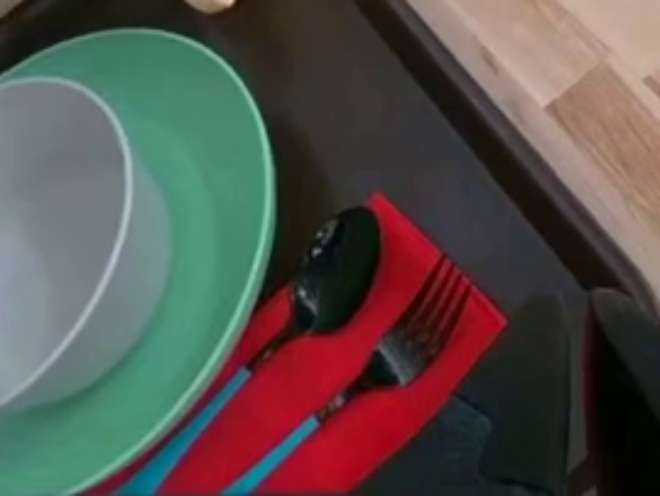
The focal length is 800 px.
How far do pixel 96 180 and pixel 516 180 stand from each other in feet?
0.75

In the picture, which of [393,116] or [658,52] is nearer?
[658,52]

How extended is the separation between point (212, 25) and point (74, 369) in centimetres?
21.9

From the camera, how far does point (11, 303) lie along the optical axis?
461mm

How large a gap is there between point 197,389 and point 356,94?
0.17m

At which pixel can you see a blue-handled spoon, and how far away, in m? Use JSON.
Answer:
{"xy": [303, 303], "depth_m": 0.374}

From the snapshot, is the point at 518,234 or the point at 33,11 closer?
the point at 518,234

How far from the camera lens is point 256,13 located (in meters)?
0.47

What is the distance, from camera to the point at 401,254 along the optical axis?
1.199 ft

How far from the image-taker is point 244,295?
0.36 metres

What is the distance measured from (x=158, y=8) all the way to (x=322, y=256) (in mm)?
234

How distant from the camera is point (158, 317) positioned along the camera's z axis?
0.41 metres

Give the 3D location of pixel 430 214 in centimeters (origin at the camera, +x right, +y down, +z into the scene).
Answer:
(4.8, -1.6, 37.4)

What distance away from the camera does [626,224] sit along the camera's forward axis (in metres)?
0.33

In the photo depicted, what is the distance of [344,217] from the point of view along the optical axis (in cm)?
36.7

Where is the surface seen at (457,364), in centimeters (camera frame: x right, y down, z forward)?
(5.5, 4.9, 33.7)

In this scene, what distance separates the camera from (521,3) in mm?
395

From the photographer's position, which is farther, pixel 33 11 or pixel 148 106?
pixel 33 11
